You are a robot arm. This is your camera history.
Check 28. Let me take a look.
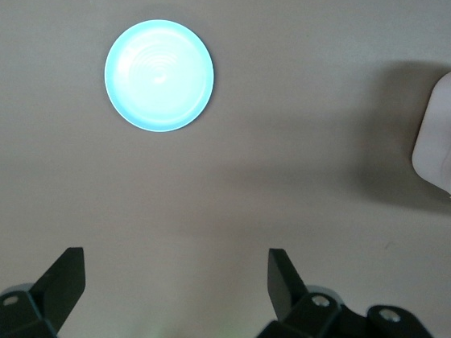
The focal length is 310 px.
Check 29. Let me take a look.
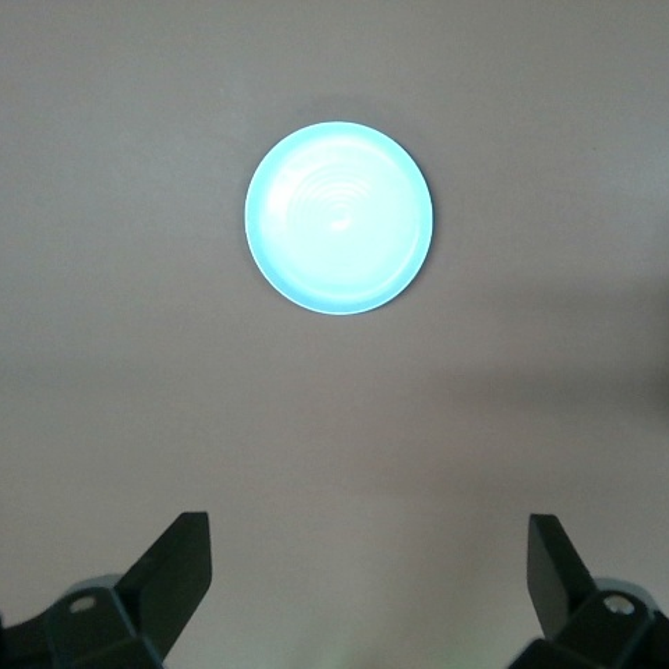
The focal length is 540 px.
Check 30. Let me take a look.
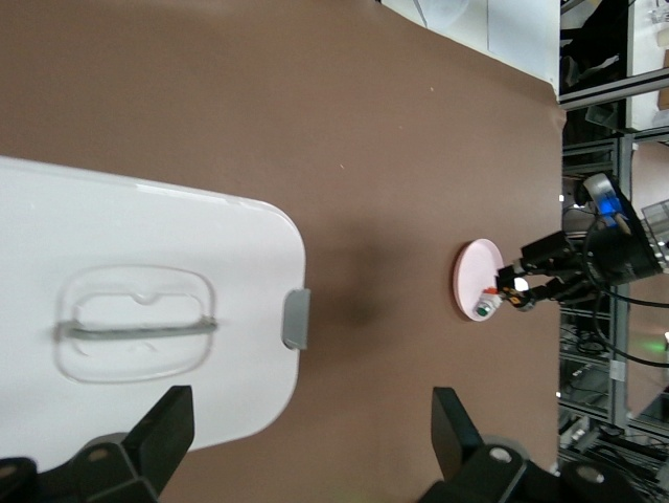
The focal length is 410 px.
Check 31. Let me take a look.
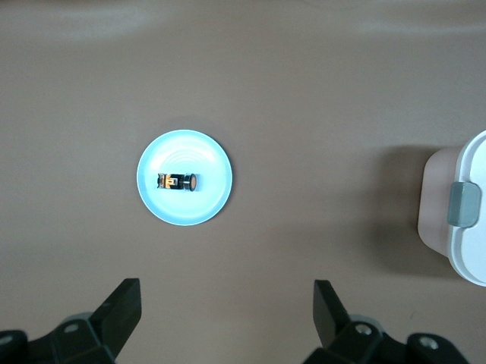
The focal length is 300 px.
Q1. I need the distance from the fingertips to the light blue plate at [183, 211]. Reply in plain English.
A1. 17.3 inches in a straight line.

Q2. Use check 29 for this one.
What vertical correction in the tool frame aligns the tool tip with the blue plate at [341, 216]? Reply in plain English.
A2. That's 6.0 inches up, gripper frame.

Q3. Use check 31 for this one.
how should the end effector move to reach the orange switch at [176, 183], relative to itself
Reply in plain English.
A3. Approximately 4.7 inches left, 1.3 inches up and 15.4 inches forward.

